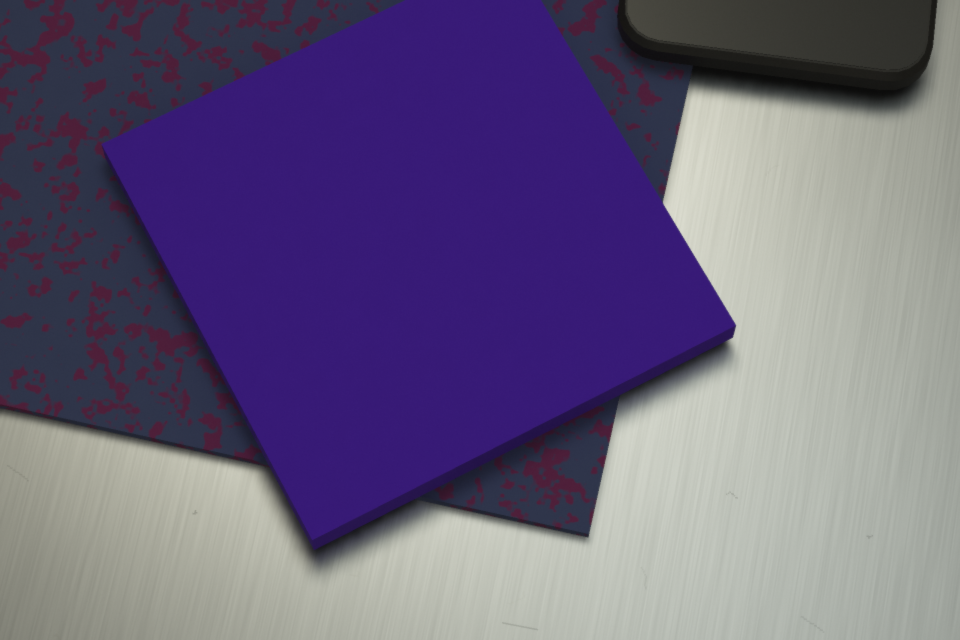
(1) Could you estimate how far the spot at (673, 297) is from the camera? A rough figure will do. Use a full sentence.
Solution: The camera is separated from the spot at (673, 297) by 64cm.
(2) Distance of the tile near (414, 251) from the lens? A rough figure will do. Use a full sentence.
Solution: The distance from the camera to the tile near (414, 251) is 64cm.
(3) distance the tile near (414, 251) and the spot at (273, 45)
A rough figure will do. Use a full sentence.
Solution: The straight-line distance between the tile near (414, 251) and the spot at (273, 45) is 6cm.
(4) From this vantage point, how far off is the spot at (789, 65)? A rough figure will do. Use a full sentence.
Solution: Looking through the camera, the spot at (789, 65) is about 66cm away.
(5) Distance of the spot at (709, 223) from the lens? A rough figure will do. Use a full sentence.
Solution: The spot at (709, 223) has a depth from the camera of 66cm.
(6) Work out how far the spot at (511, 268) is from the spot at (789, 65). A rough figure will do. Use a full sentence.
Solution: A string stretched from the spot at (511, 268) to the spot at (789, 65) would measure 8cm.
